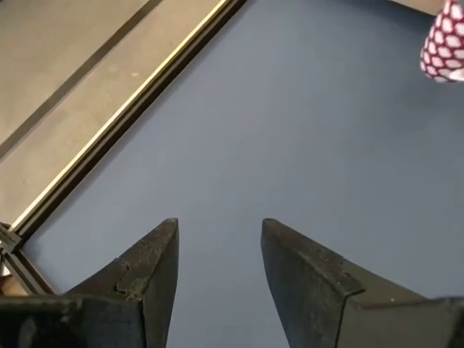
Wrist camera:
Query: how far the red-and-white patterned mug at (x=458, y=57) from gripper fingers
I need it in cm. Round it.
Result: 34 centimeters
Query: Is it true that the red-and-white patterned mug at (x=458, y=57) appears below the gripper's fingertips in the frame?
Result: no
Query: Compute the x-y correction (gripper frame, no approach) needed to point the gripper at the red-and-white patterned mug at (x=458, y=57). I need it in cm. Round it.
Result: right: 25 centimeters, up: 6 centimeters
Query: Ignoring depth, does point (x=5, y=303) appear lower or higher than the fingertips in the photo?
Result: lower
